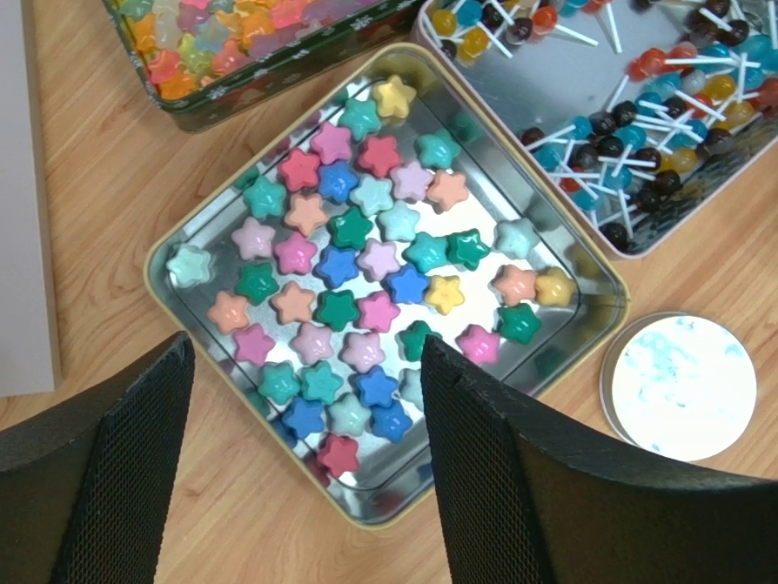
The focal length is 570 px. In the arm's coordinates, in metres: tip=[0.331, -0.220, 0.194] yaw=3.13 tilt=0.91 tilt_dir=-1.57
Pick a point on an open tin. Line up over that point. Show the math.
Open tin: pixel (155, 271)
Spot straight below the gripper: (312, 321)
Error right in the picture ~ -0.081 m
Error up in the picture ~ 0.026 m
Picture right, in the arm's axes = (cos(yaw), sin(yaw)) = (cos(3.13), sin(3.13)) = (-1.000, 0.012)
Picture up, in the arm's axes = (-sin(yaw), cos(yaw)) = (-0.012, -1.000)
Move = error right * picture right + error up * picture up = -0.081 * (-1.000, 0.012) + 0.026 * (-0.012, -1.000) = (0.081, -0.027) m
Goal = tip + move = (0.331, -0.220) + (0.081, -0.027) = (0.412, -0.247) m
Length of the move = sqrt(0.081**2 + (-0.027)**2) = 0.085 m
Lined up to begin with (within 0.02 m)? 0.085 >= 0.02, so no
